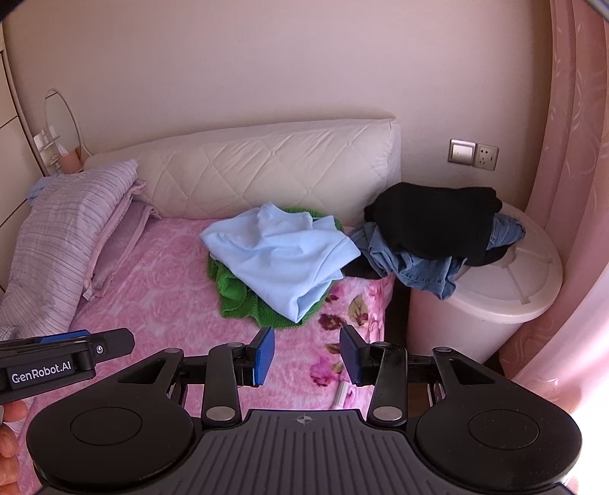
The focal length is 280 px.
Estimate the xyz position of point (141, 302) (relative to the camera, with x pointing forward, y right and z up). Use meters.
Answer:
(0.759, -0.482, -0.123)

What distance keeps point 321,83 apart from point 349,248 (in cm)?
55.6

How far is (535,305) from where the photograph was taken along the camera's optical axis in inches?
20.54

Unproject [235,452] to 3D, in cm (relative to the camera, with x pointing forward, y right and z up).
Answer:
(4.4, -1.2, -3.6)

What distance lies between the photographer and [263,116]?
0.900 metres

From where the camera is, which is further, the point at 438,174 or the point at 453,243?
the point at 438,174

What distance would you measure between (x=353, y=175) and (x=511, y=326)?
622 millimetres

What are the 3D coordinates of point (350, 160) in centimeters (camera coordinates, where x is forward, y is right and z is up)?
(75.3, 14.3, 28.7)

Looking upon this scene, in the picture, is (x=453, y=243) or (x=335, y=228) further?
(x=335, y=228)

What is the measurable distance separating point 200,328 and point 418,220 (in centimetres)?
59.2

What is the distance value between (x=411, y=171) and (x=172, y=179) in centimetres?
85.2

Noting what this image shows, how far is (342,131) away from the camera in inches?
29.46

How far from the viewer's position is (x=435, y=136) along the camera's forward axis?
78.6 cm

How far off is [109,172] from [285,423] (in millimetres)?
1094

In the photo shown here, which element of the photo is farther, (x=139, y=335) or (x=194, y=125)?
(x=194, y=125)

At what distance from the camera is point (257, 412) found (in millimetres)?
57

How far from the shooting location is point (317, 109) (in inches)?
33.03

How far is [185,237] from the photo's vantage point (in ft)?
3.072

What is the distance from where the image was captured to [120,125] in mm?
1055

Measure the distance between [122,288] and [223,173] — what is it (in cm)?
51.5

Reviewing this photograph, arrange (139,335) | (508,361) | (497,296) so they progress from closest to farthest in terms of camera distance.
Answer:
(497,296) < (139,335) < (508,361)

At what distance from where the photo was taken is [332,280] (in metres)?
0.677

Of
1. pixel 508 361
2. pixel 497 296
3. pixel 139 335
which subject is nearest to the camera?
pixel 497 296
